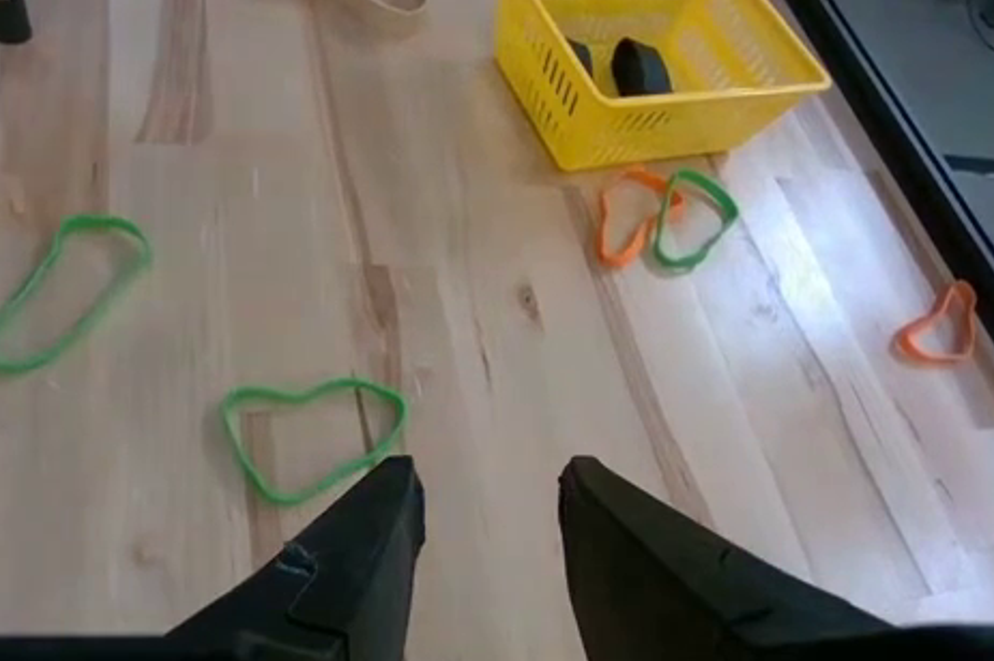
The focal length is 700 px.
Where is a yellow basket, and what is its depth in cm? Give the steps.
Position in the image: (746, 69)
Endpoints: (507, 80), (827, 80)
Size in pixels = 827 - 507 = 320 px
Actual size: about 16.5 cm
Depth = focal length * actual size / size in pixels = 700 * 16.5 / 320 = 36.1 cm
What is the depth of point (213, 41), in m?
0.34
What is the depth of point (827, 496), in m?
0.30
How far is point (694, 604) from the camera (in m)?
0.07
